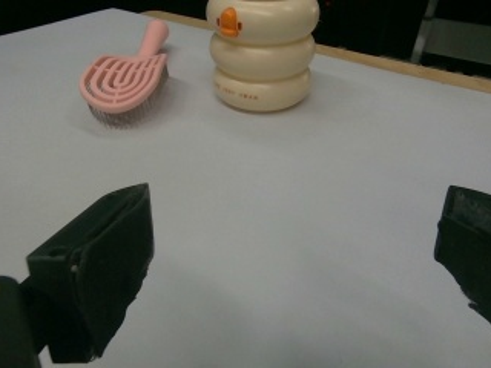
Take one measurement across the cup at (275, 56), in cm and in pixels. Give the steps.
Physical size ≈ 9.3 cm
Edges: (212, 56), (313, 56)
Size in pixels = 313 - 212 = 101 px
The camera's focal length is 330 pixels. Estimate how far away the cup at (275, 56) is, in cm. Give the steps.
Distance from the camera = focal length · physical size / size in pixels = 330 · 9.3 / 101 = 30.4 cm
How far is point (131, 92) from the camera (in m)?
0.30
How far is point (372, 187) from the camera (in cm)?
24.5
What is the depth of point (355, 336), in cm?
16.2
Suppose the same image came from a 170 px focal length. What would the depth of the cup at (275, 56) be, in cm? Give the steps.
Distance from the camera = focal length · physical size / size in pixels = 170 · 9.3 / 101 = 15.7 cm
